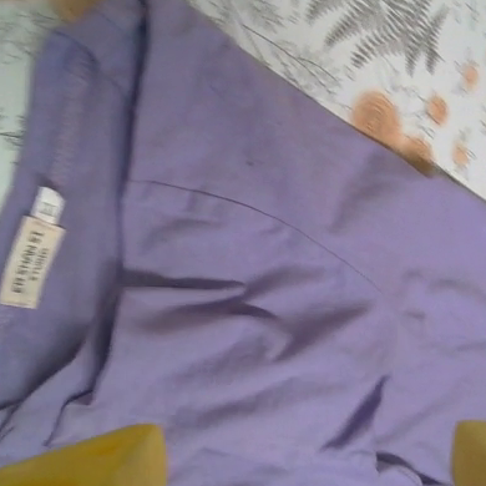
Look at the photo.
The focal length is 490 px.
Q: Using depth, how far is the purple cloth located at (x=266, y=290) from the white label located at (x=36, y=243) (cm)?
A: 12.1
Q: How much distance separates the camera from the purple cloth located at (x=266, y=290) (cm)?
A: 28.2
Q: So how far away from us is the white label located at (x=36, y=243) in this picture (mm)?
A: 220
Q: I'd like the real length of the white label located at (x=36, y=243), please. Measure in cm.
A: 4.0
